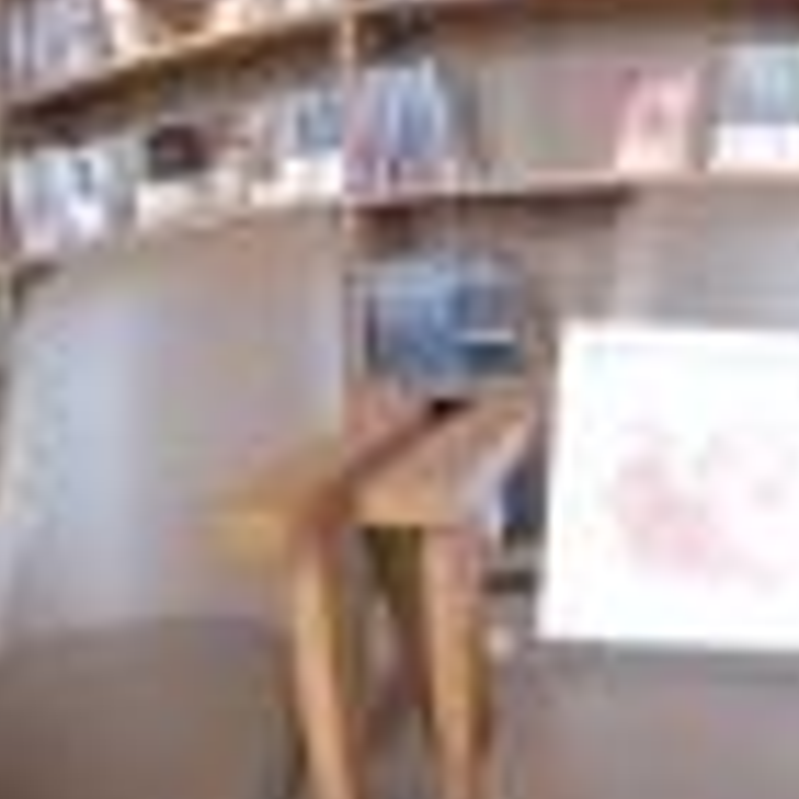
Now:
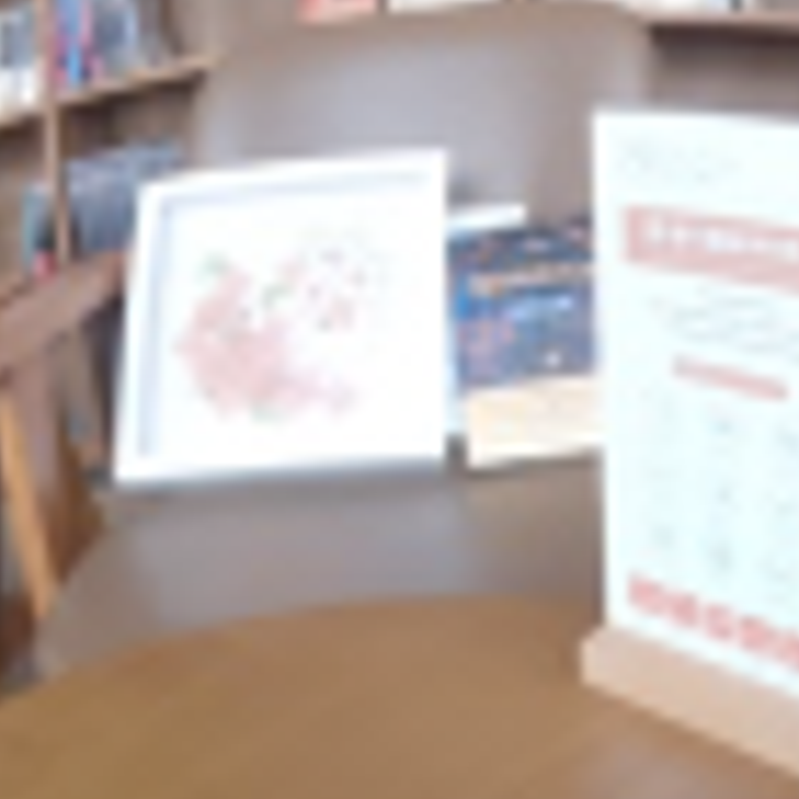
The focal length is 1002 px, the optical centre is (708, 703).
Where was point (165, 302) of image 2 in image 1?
[589, 454]
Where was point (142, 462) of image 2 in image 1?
[566, 616]
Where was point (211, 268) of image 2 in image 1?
[636, 425]
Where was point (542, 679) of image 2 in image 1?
out of view
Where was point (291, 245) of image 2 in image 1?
[723, 417]
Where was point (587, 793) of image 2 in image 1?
out of view
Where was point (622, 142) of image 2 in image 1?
out of view
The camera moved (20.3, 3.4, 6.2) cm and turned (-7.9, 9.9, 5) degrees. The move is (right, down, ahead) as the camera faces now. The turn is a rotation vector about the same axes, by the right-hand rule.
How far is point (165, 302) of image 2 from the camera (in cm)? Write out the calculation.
Same point in image 1: (589, 454)
Lens distortion: too large to triangulate
Estimated depth ≈ 72.9 cm
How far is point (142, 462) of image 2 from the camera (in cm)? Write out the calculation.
Same point in image 1: (566, 616)
Lens distortion: too large to triangulate
Estimated depth ≈ 73.0 cm
